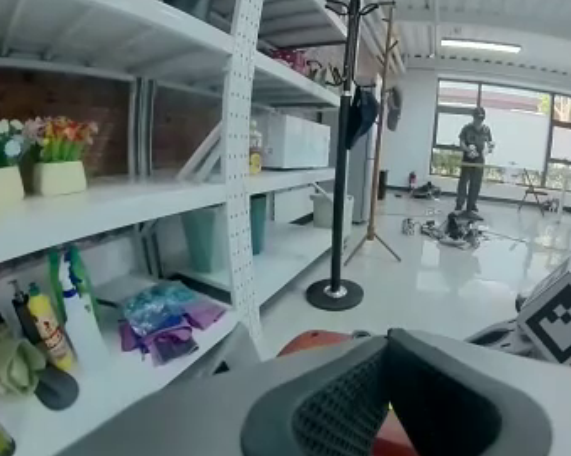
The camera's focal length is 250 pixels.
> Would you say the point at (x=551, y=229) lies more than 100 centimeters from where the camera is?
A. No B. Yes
B.
